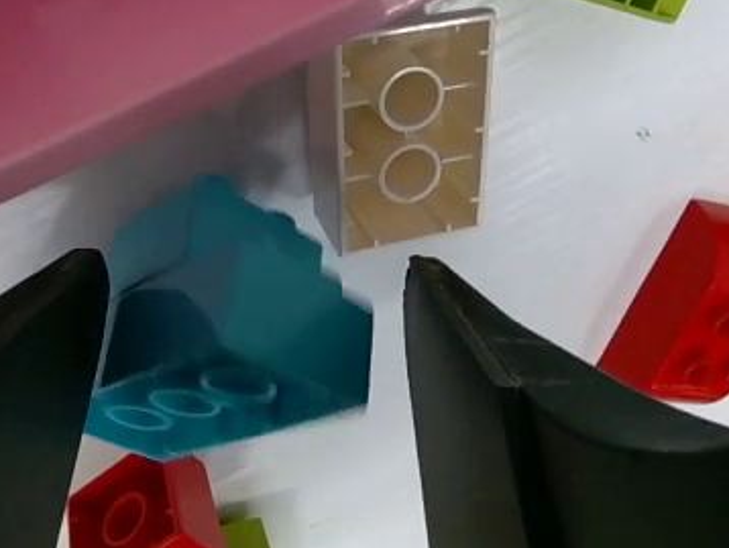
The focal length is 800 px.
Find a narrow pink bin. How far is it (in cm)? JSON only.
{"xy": [33, 94], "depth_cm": 8.9}
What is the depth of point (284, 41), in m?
0.081
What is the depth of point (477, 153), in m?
0.160
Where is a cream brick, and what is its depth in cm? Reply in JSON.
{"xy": [406, 129], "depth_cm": 15.4}
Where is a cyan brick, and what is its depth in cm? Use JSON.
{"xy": [227, 339], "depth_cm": 12.7}
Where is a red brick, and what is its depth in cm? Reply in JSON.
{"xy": [699, 298], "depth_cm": 20.7}
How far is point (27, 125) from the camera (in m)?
0.084
